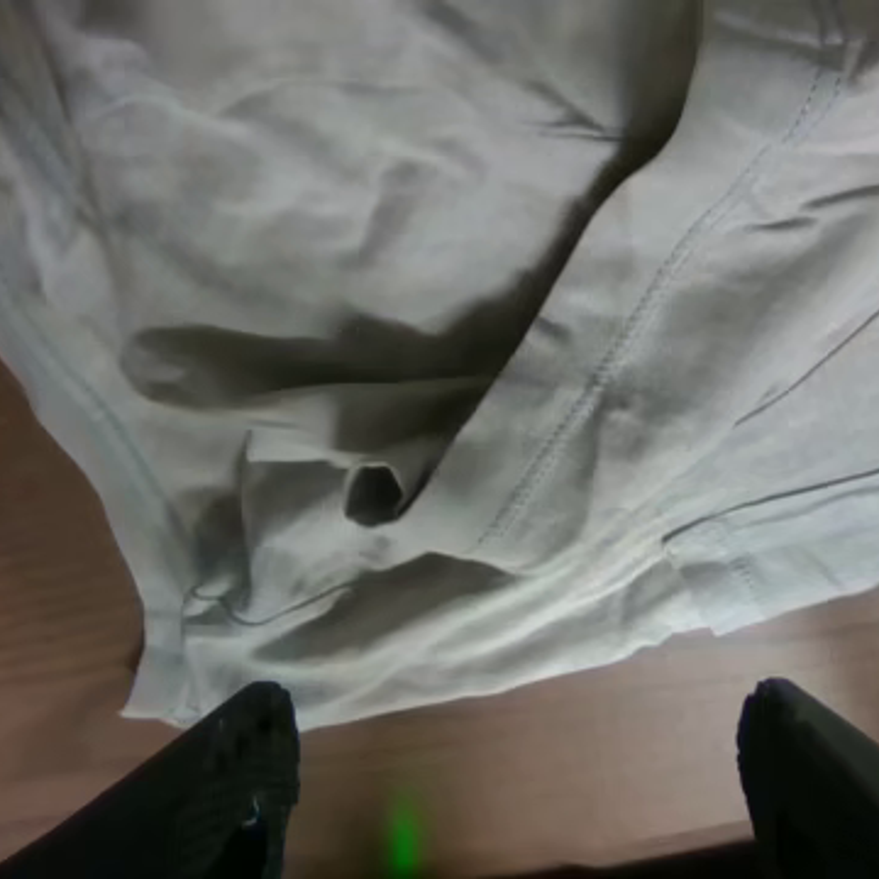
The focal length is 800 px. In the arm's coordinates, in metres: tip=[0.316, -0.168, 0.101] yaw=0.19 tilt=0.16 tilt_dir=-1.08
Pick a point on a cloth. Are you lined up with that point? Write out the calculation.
Cloth: pixel (567, 330)
Going straight down, the gripper lands at: (496, 318)
Error right in the picture ≈ 0.015 m
Error up in the picture ≈ 0.001 m
Picture right, in the arm's axes = (cos(yaw), sin(yaw)) = (cos(0.19), sin(0.19)) = (0.982, 0.189)
Picture up, in the arm's axes = (-sin(yaw), cos(yaw)) = (-0.189, 0.982)
Move = error right × picture right + error up × picture up = 0.015 × (0.982, 0.189) + 0.001 × (-0.189, 0.982) = (0.015, 0.004) m
New position = tip + move = (0.316, -0.168) + (0.015, 0.004) = (0.331, -0.164) m
Length of the move = √(0.015² + 0.004²) = 0.016 m
Lined up (within 0.02 m)? 0.016 < 0.02, so yes
